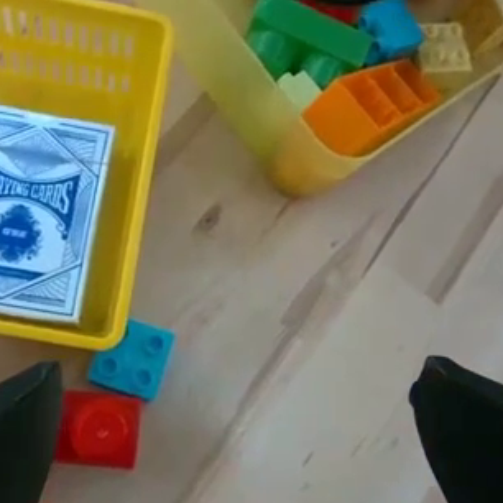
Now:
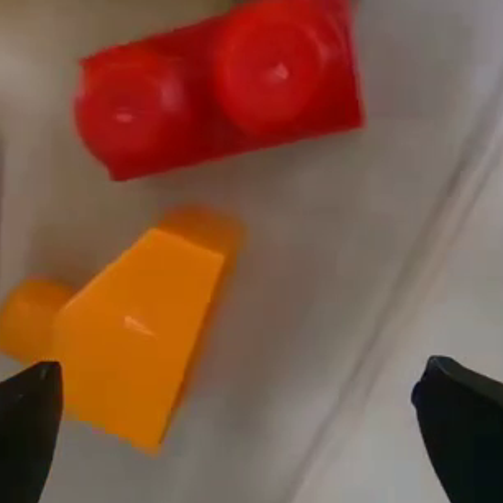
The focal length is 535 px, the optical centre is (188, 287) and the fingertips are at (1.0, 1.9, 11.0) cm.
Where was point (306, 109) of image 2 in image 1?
[111, 453]
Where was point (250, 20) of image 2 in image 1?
[96, 407]
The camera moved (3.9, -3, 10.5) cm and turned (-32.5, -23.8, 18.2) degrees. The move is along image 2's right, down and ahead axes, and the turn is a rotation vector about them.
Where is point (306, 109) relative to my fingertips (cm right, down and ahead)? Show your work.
Match in image 1: (111, 453)
Lens distortion: small
With the camera's turn undone = (111, 453) rotated by (32.5, 23.8, -18.2) degrees = (347, 120)
Parallax in x = 347 - 306 = 41 px
Pixels from centre = 347 - 188 = 159 px
Depth = (focal length * move right - pixels from centre * move ahead) / parallax = (535 * 3.9 - 159 * 10.5) / 41 = (2086.5 - 1669.5) / 41 = 417 / 41 = 10.2 cm
Right of the camera = (x - centre x) * depth / focal length = (306 - 188) * 10.2 / 535 = 2.2 cm
Down from the camera = (y - centre y) * depth / focal length = (109 - 287) * 10.2 / 535 = -3.4 cm
From the fingertips = (right, down, depth) - fingertips = (2.2, -3.4, 10.2) - (1.0, 1.9, 11.0) = (1.2, -5.3, -0.8) cm
Would the fingertips close on that exact spot? no
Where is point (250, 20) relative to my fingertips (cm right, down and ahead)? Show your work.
Match in image 1: (96, 407)
Lens distortion: small
With the camera's turn undone = (96, 407) rotated by (32.5, 23.8, -18.2) degrees = (318, 80)
Parallax in x = 318 - 250 = 68 px
Pixels from centre = 318 - 188 = 130 px
Depth = (focal length * move right - pixels from centre * move ahead) / parallax = (535 * 3.9 - 130 * 10.5) / 68 = (2086.5 - 1365) / 68 = 721.5 / 68 = 10.6 cm
Right of the camera = (x - centre x) * depth / focal length = (250 - 188) * 10.6 / 535 = 1.2 cm
Down from the camera = (y - centre y) * depth / focal length = (20 - 287) * 10.6 / 535 = -5.3 cm
From the fingertips = (right, down, depth) - fingertips = (1.2, -5.3, 10.6) - (1.0, 1.9, 11.0) = (0.2, -7.2, -0.4) cm
Would the fingertips close on that exact spot? no
